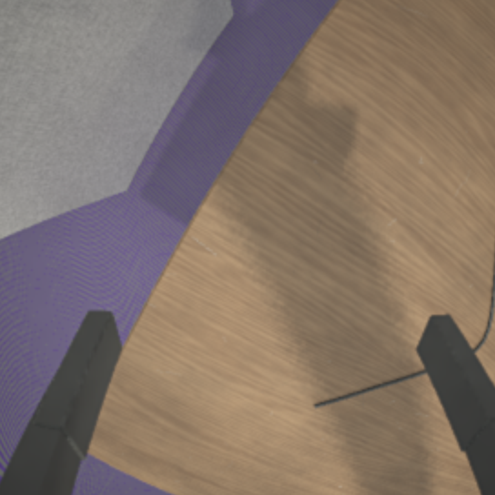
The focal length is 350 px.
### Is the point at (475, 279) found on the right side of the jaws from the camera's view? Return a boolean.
true

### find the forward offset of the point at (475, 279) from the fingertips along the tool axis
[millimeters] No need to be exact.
115 mm

